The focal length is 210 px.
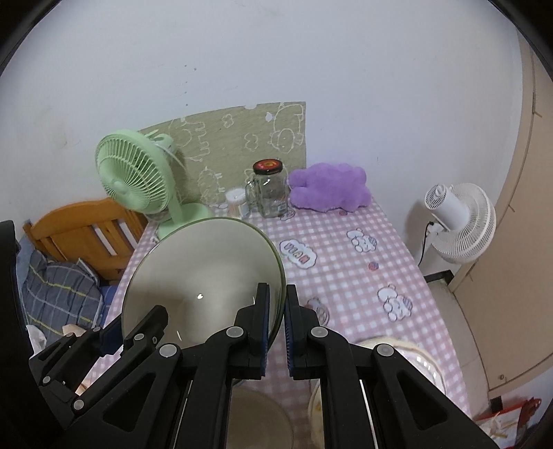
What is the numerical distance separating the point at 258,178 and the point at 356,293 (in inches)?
13.29

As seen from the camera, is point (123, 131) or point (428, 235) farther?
point (428, 235)

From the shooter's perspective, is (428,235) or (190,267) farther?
(428,235)

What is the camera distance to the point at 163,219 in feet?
1.859

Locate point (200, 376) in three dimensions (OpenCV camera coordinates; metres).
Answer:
(-0.023, 0.044, 0.054)

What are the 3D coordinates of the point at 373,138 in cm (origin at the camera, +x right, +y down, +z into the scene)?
(28.9, -28.8, 52.6)

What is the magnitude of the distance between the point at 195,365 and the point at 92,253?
1.045 m

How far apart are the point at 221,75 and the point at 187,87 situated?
92 mm

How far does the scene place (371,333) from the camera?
312mm

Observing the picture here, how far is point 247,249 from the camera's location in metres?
0.145

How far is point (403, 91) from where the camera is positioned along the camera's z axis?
1.366ft

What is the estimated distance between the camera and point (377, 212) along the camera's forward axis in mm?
547

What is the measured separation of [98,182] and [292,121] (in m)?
0.670

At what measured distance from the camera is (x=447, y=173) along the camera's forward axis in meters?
0.596

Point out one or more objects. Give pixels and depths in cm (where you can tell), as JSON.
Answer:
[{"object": "white fan", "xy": [460, 221]}, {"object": "pink checked worktop", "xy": [346, 263], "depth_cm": 43.2}]

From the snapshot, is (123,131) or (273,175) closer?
(123,131)

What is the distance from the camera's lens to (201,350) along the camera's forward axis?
73 mm

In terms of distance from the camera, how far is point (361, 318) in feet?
1.102
